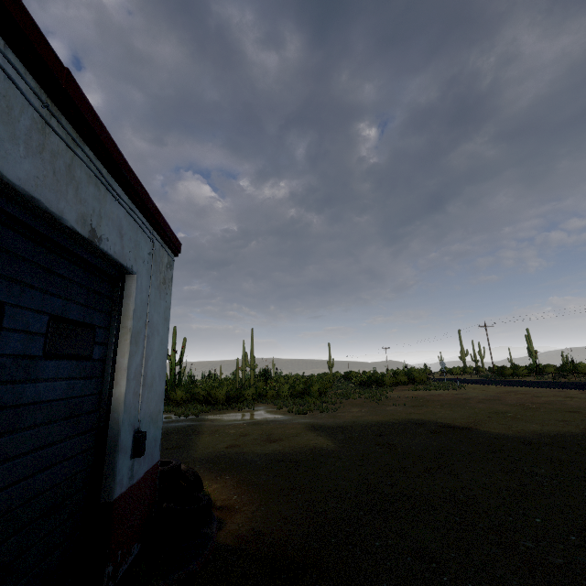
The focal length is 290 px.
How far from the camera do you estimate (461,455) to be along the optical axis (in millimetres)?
7523

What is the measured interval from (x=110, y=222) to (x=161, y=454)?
27.3ft

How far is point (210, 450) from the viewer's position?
9172mm

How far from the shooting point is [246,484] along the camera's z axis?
6.00 meters

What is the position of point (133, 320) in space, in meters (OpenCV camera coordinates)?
(-1.87, 0.33, 3.43)

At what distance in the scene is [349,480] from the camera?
20.0 feet

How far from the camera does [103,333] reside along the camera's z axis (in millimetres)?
3109

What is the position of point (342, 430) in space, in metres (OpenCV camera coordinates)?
(1.93, 5.32, 11.31)

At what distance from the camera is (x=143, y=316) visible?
372 cm

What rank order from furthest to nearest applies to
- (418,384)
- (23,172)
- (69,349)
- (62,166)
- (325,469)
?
(418,384) > (325,469) > (69,349) > (62,166) > (23,172)

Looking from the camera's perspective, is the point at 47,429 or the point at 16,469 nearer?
the point at 16,469

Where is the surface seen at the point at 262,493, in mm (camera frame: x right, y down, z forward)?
(-570, 3735, 5445)

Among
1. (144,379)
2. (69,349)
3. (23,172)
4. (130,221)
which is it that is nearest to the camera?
(23,172)

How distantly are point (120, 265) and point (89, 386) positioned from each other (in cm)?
126

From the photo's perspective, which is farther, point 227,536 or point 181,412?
point 181,412

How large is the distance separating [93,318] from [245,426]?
12044mm

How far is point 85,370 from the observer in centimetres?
278

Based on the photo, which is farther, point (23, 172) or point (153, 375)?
point (153, 375)

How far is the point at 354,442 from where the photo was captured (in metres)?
9.34

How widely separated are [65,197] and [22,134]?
486 mm

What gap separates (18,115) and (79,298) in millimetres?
1469

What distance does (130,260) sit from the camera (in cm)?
337

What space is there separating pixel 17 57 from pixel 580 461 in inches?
436
